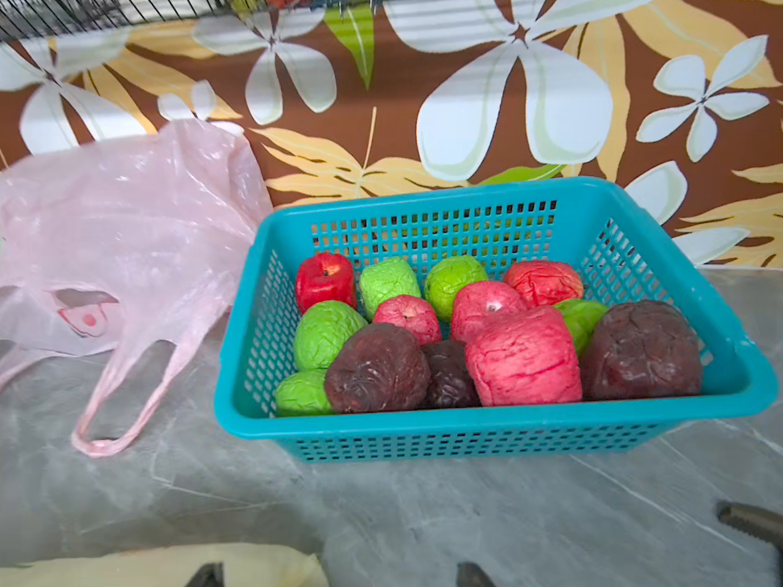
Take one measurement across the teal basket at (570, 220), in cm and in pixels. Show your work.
True span: about 35.8 cm
Opposite edges: (225, 336), (727, 306)
Span in the image = sqrt((727 - 225)^2 + (336 - 306)^2) = 503 px
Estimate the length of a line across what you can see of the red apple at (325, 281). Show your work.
True span: about 5.8 cm
Opposite edges: (296, 284), (354, 279)
Span in the image = sqrt((354 - 296)^2 + (284 - 279)^2) = 58 px
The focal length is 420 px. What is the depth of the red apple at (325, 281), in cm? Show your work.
Depth = focal length * true span / span in the image = 420 * 5.8 / 58 = 42.0 cm
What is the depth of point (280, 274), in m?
0.42
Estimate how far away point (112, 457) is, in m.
0.39
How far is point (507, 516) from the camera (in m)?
0.32
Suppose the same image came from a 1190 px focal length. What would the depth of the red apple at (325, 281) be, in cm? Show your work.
Depth = focal length * true span / span in the image = 1190 * 5.8 / 58 = 119.0 cm
